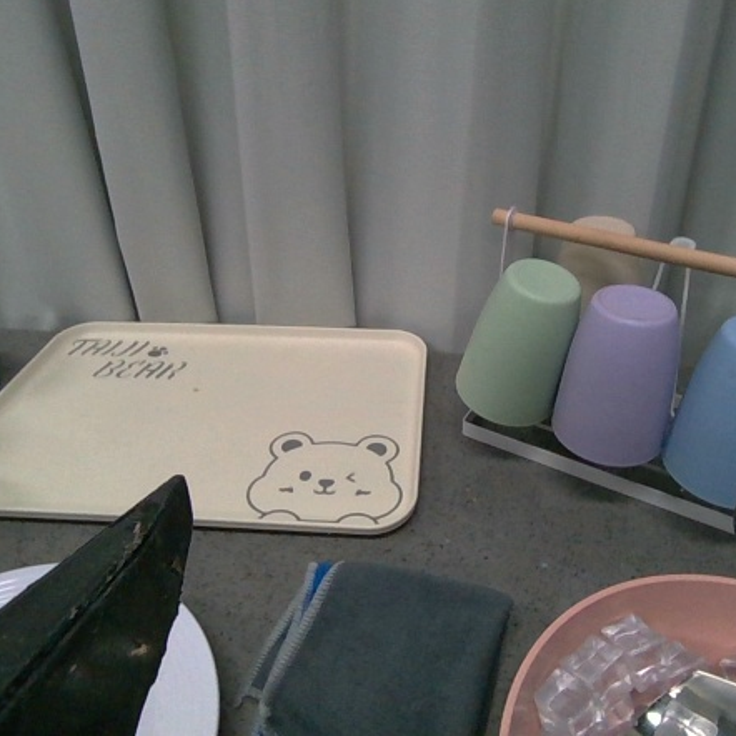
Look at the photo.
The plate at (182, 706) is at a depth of 346 millimetres.
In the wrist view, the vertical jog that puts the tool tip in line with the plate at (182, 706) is 269 millimetres down.
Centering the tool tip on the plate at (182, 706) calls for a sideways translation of 121 millimetres left.
